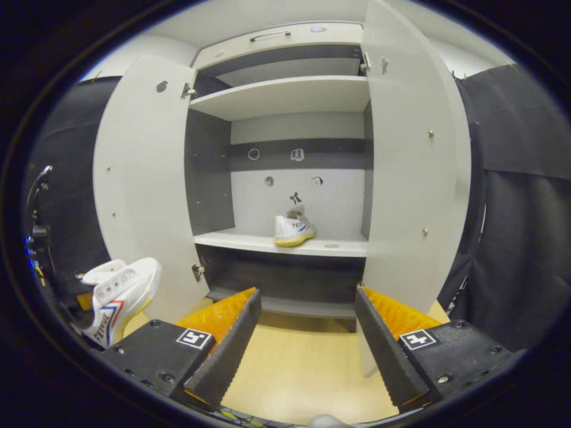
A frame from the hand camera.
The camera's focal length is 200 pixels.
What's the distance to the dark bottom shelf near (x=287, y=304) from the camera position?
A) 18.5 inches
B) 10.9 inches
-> A
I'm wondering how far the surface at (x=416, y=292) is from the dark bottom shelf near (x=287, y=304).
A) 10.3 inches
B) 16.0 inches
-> B
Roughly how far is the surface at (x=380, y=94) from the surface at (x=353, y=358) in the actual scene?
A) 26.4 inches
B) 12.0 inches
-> A
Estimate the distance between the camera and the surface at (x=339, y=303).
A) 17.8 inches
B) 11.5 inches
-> A
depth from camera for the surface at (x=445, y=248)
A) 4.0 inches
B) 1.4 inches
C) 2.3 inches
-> A
